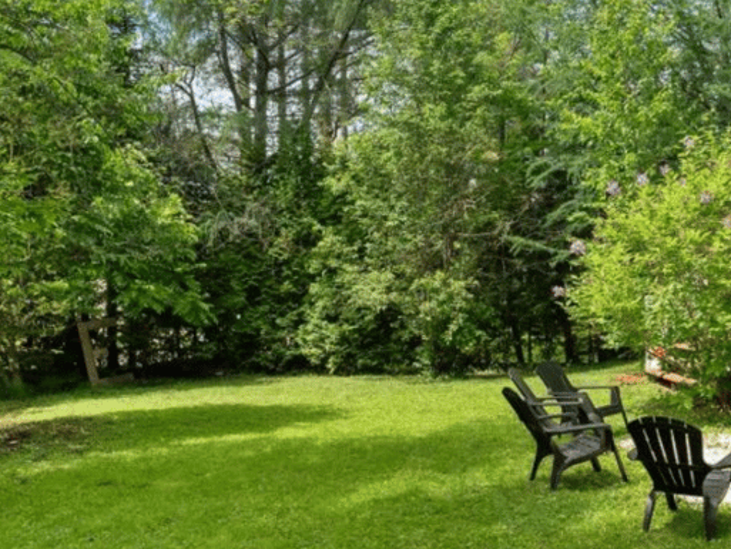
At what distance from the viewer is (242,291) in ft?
66.7

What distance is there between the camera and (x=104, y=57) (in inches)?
580

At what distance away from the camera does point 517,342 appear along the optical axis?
764 inches

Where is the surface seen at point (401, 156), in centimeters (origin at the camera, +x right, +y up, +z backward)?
(69, 226, -1740)

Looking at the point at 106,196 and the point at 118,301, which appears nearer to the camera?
the point at 106,196

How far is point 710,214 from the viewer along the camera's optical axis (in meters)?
10.3

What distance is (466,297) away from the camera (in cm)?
1698

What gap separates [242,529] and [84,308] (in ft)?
36.3

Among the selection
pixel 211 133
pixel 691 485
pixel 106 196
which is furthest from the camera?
pixel 211 133

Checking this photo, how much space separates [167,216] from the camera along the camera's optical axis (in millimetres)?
14776

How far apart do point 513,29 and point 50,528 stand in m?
17.2

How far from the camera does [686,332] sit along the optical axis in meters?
9.87

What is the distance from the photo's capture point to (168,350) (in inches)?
828

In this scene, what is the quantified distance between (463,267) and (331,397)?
388 centimetres

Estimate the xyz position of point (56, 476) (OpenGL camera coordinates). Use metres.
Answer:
(-3.10, -2.04, -9.59)

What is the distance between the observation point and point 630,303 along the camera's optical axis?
10.4 metres

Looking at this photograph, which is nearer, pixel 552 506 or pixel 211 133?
pixel 552 506

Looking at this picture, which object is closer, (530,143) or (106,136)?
(106,136)

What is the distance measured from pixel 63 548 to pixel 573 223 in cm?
1349

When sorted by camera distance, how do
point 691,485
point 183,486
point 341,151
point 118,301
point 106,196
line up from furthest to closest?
point 341,151 → point 118,301 → point 106,196 → point 183,486 → point 691,485

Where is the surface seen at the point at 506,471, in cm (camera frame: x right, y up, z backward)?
(131, -181, -841)

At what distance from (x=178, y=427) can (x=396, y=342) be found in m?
6.68

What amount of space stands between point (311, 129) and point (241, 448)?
14301 mm
